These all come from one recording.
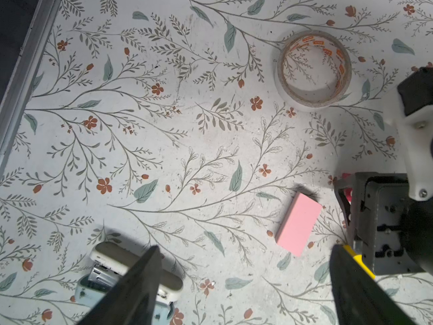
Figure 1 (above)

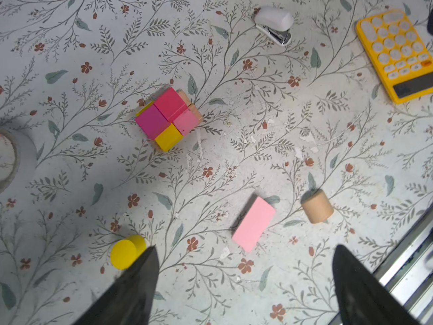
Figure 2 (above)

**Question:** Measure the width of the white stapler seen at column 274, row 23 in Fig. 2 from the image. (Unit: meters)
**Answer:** 0.058 meters

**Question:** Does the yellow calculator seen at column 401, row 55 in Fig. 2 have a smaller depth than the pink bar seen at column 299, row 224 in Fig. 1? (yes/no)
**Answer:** no

